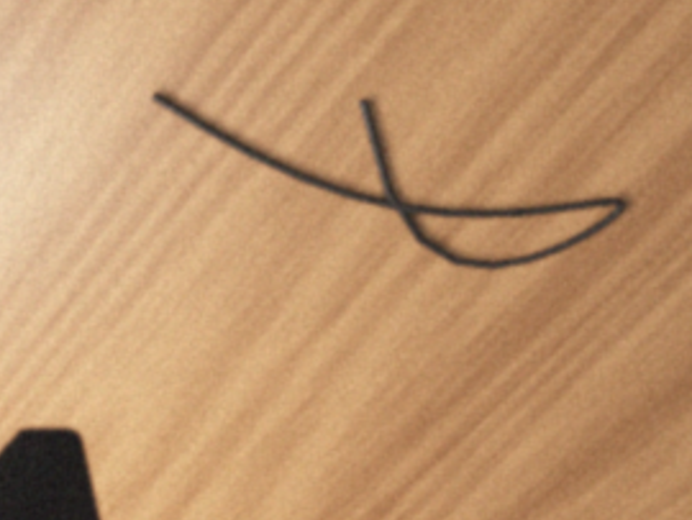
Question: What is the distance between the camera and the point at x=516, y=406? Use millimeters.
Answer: Approximately 334 mm

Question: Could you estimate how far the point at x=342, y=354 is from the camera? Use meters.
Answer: Approximately 0.333 m

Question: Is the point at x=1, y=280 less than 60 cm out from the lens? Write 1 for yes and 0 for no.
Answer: 1

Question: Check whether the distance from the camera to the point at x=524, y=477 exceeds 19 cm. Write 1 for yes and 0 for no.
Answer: 1

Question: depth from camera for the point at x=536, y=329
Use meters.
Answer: Approximately 0.318 m

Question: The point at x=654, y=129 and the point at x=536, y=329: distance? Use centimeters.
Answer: Approximately 8.8 cm

